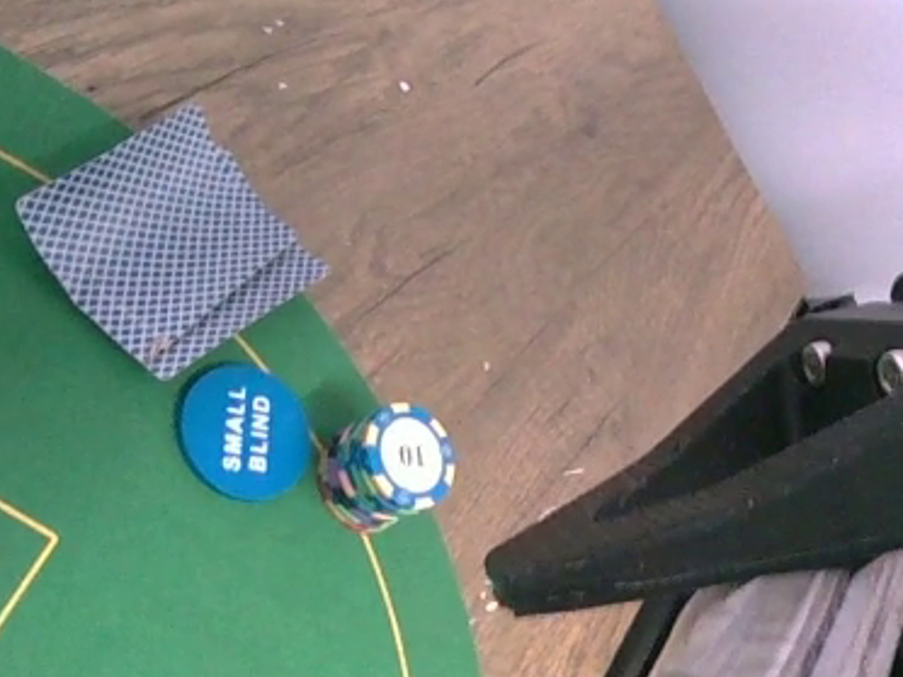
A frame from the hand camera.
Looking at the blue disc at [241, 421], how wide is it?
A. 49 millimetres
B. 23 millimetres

A

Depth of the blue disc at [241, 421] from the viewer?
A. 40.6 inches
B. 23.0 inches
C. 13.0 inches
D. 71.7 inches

C

